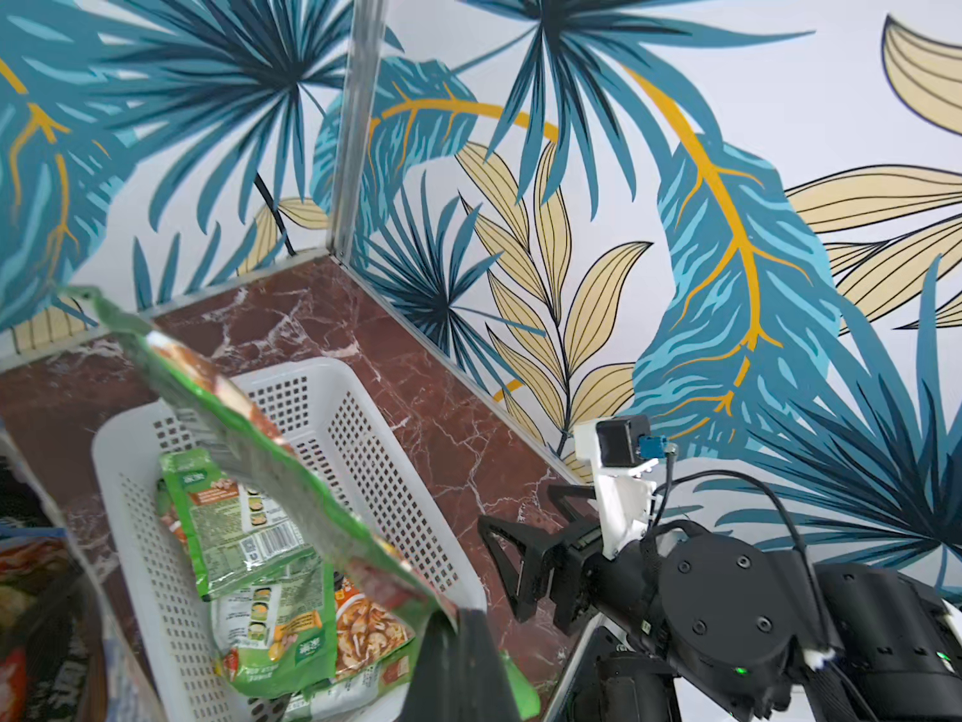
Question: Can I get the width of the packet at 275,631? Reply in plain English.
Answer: The physical width of the packet at 275,631 comes out to 110mm.

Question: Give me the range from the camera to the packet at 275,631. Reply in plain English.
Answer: The range from the camera to the packet at 275,631 is 431mm.

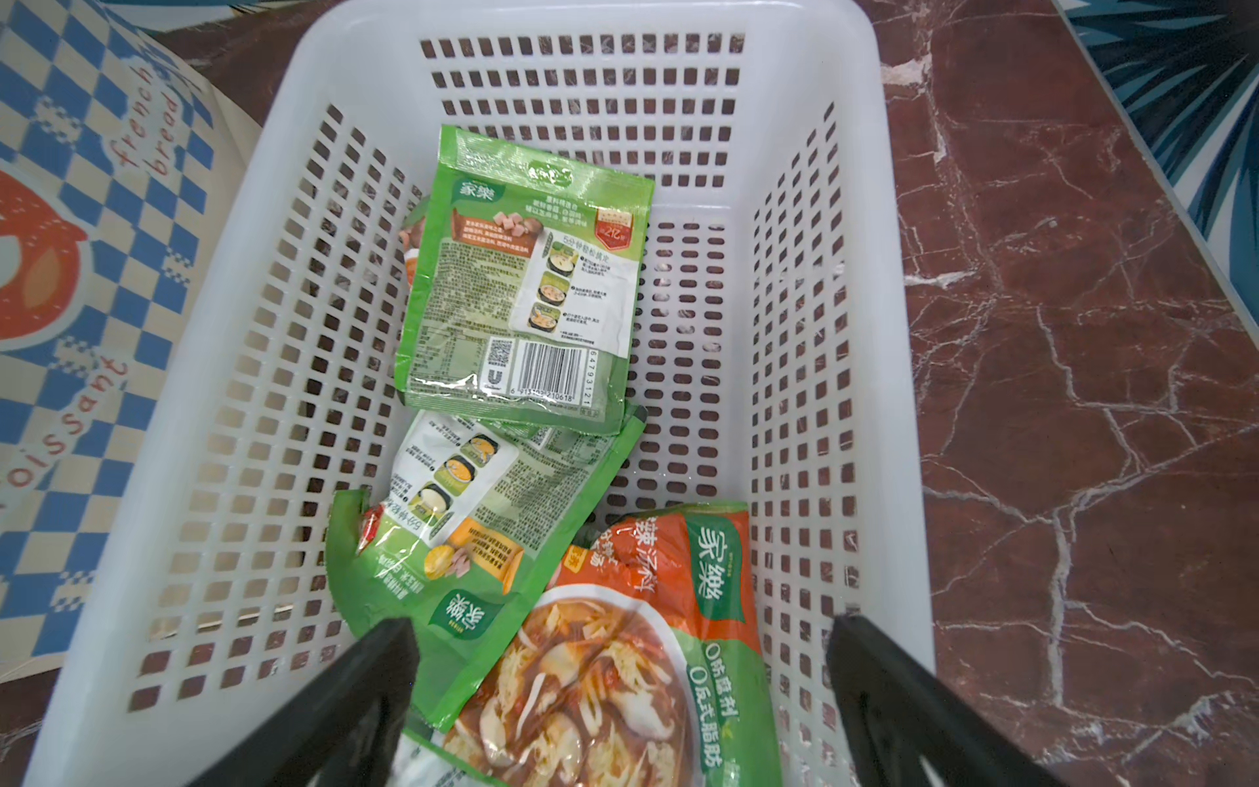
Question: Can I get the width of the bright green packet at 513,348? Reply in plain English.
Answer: The physical width of the bright green packet at 513,348 comes out to 124mm.

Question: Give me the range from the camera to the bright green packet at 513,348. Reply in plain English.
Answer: The range from the camera to the bright green packet at 513,348 is 245mm.

